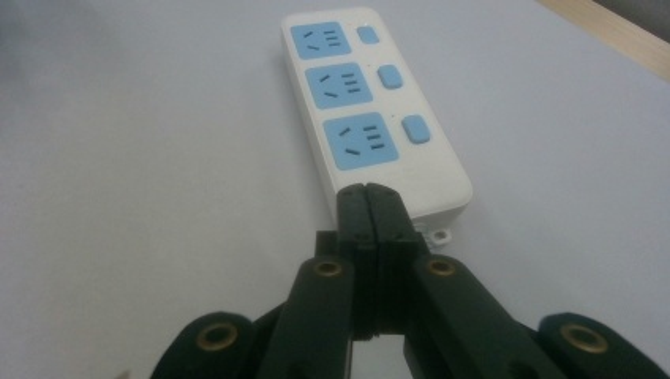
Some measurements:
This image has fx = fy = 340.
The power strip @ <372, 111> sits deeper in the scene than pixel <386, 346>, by 1.3 in.
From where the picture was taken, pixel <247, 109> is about 9.1 in away.
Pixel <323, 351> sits 2.0 in from the camera.
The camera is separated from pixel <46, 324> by 6.3 in.
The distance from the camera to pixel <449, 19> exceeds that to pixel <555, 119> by 2.0 in.
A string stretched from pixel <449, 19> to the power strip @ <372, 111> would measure 6.4 in.
